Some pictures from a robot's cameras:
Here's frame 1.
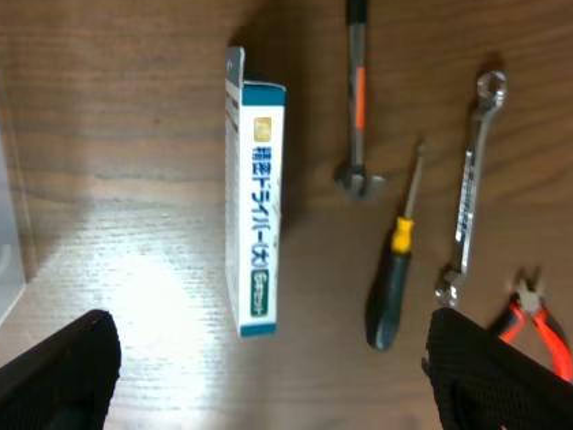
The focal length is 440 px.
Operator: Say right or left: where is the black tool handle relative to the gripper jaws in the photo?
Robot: Right.
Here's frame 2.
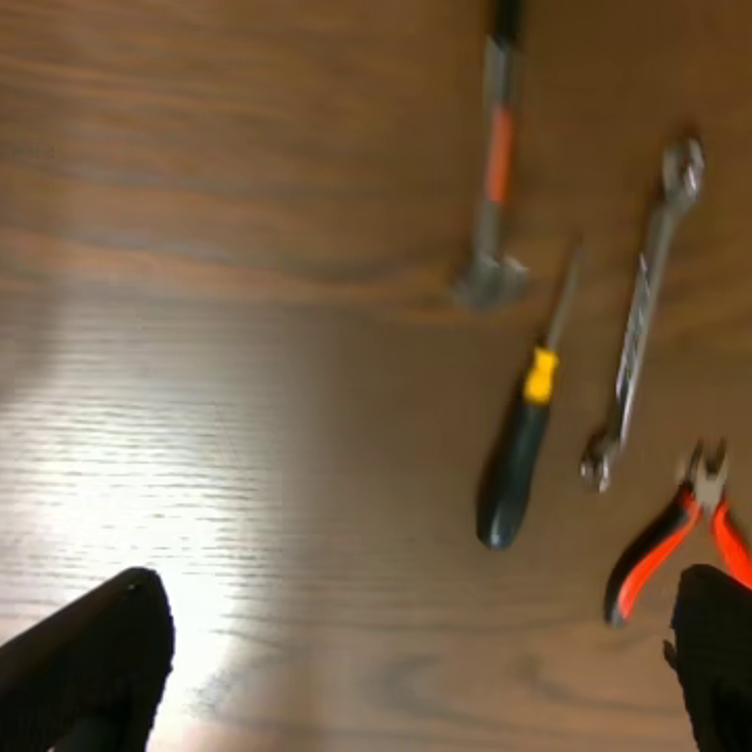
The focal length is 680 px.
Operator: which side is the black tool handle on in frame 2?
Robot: Right.
